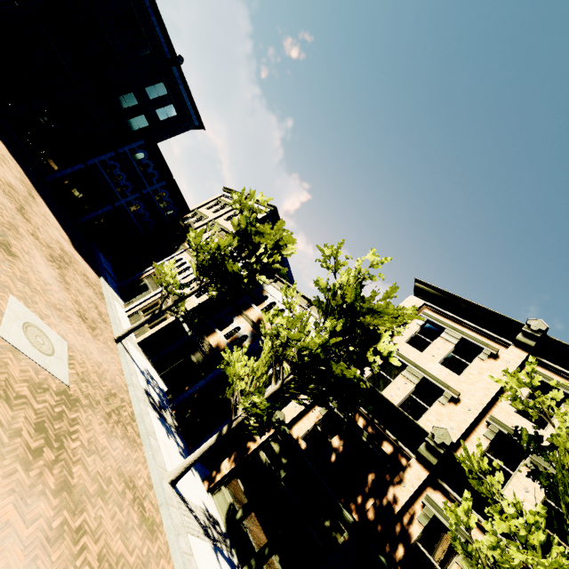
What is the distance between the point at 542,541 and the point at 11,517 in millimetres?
10498

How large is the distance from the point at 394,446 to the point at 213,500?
7528 mm

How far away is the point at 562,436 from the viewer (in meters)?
6.23

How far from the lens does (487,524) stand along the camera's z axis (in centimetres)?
657

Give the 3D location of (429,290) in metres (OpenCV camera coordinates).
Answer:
(8.26, 0.33, 16.17)

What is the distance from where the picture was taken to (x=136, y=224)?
97.0ft

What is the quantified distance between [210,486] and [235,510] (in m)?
1.38

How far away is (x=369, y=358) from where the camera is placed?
30.6ft

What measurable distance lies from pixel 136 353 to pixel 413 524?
1412 centimetres

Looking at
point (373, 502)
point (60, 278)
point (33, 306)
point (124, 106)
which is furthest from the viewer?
point (124, 106)

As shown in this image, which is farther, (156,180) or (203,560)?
(156,180)

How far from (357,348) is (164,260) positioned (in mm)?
18135

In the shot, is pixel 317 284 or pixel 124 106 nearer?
pixel 317 284

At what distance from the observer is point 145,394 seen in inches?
479

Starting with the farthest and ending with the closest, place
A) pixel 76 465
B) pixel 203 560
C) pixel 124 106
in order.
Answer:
pixel 124 106, pixel 203 560, pixel 76 465

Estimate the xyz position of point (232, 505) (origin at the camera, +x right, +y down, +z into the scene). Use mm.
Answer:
(-2038, 8657, 11148)

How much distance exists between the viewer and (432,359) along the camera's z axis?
1353 centimetres

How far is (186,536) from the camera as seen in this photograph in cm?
770

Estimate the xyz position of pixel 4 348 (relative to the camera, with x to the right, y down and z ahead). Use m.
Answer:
(-5.85, 1.33, 5.94)

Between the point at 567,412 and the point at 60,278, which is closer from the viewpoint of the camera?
the point at 567,412

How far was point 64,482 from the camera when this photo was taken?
5.16m

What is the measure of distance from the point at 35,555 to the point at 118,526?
2227 millimetres

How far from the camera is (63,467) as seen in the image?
538cm
